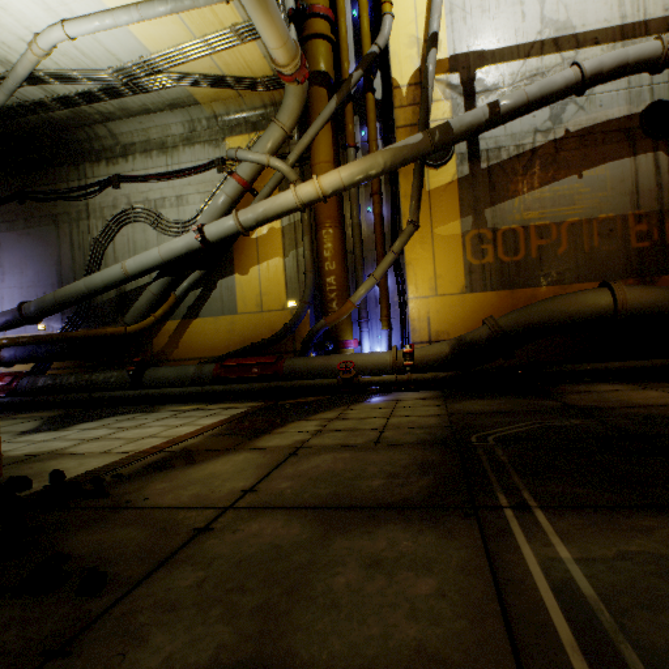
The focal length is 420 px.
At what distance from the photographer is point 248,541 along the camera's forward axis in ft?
7.02

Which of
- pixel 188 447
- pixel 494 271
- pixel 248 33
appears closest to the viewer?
pixel 188 447

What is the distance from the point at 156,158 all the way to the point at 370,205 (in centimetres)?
581

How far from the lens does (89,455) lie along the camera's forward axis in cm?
454

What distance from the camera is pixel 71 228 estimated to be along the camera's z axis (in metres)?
11.9

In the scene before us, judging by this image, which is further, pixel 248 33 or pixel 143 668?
pixel 248 33

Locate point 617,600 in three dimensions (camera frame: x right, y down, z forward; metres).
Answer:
(1.00, 0.94, 1.41)

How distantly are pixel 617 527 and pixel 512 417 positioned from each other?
2875mm

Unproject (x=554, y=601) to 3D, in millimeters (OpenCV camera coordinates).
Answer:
(787, 954, 1438)

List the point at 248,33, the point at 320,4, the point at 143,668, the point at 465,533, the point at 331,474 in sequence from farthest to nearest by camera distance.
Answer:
1. the point at 320,4
2. the point at 248,33
3. the point at 331,474
4. the point at 465,533
5. the point at 143,668

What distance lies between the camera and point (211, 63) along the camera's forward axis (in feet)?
30.0

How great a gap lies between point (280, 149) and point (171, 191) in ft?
10.1

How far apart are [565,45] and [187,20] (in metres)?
7.87

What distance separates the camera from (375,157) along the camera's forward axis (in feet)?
28.8

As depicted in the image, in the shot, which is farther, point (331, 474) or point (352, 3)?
point (352, 3)

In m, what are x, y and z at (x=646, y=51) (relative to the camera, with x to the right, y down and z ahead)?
(5.83, -5.27, 7.68)

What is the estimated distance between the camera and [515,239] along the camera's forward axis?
9285mm

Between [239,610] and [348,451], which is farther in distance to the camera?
[348,451]

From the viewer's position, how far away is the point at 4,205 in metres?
12.4

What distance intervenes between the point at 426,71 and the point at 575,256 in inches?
207

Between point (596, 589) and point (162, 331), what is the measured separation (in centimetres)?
1120

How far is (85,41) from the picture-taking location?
8364 mm

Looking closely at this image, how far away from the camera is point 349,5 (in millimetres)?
10669
